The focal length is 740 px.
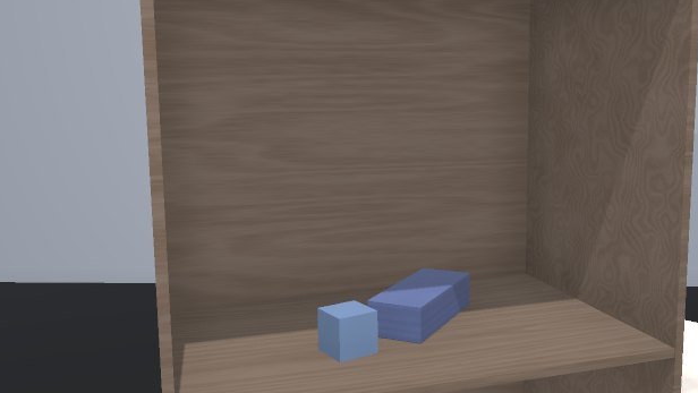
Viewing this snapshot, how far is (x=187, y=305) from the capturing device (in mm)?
528

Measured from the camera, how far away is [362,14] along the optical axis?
20.83 inches

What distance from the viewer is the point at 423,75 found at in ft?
1.80

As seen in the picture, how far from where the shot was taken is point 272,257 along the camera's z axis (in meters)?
0.54

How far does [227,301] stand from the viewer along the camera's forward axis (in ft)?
1.75

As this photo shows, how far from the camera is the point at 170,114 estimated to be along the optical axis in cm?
50.6

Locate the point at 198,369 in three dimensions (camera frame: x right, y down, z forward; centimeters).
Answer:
(-8.1, 9.5, 41.3)

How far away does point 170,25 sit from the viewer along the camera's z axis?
49.8 centimetres

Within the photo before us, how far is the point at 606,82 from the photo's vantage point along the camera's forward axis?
1.542ft

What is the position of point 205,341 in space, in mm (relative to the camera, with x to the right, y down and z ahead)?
(-86, 88, 458)

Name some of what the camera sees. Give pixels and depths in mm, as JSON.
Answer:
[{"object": "block", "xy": [347, 331], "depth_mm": 416}]
